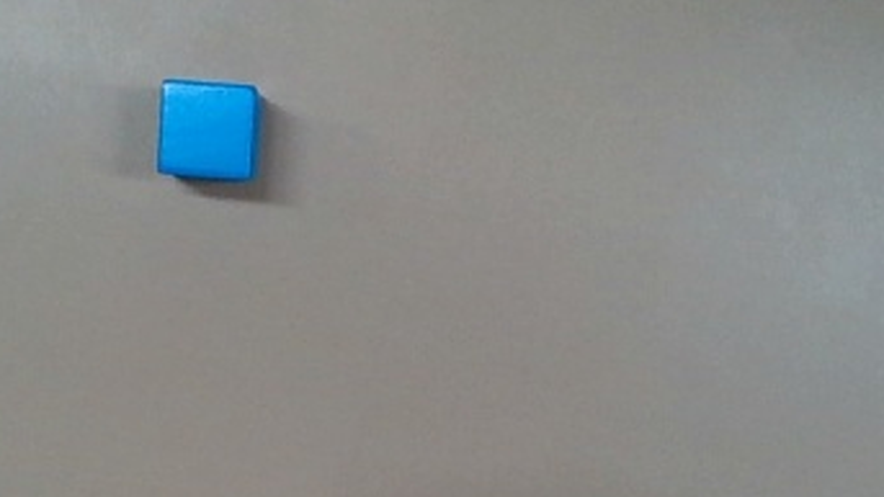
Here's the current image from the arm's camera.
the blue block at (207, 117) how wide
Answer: approximately 5.2 cm
